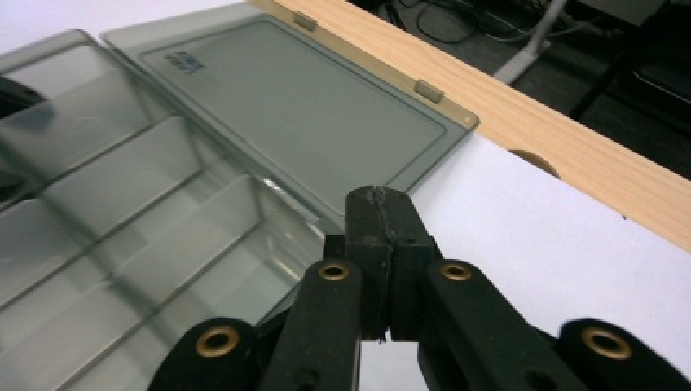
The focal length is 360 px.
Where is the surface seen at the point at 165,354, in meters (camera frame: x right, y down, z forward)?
(-0.074, 0.066, 0.145)

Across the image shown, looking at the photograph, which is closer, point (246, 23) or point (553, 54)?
point (246, 23)

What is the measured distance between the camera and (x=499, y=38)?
4.937 feet

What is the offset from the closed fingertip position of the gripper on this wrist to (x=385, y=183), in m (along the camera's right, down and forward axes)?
(0.015, -0.013, 0.093)

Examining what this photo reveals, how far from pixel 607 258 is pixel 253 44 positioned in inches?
10.57

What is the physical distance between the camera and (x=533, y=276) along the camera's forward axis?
0.179 m

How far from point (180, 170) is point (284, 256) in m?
0.071

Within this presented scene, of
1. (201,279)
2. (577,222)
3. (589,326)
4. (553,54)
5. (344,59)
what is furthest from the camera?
(553,54)

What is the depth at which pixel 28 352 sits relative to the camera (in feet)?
0.367

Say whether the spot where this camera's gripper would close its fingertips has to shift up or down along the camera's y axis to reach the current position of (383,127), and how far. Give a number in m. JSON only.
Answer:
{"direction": "up", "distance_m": 0.050}

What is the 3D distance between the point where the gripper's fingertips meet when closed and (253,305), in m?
0.081

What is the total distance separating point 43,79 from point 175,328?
0.161 meters

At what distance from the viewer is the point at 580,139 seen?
275 mm

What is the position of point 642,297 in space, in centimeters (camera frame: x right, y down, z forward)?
(15.0, 5.2, 17.7)

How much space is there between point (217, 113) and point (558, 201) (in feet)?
0.701

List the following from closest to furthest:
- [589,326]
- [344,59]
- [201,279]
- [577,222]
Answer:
[589,326], [201,279], [577,222], [344,59]

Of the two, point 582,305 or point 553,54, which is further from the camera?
point 553,54

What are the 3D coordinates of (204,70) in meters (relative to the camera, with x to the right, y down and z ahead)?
(-0.098, -0.087, 0.247)

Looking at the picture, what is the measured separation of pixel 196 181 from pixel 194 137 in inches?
1.10

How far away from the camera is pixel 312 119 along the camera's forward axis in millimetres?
229

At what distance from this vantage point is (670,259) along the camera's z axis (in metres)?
0.190

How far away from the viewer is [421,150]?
22.1cm

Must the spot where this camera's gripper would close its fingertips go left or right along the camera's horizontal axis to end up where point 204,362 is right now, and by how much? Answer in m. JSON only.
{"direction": "left", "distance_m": 0.029}

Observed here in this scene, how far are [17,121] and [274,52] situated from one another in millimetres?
160

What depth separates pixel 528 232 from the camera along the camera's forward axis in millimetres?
193

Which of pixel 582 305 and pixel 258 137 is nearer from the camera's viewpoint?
pixel 582 305

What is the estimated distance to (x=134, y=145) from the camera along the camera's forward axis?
0.155 m
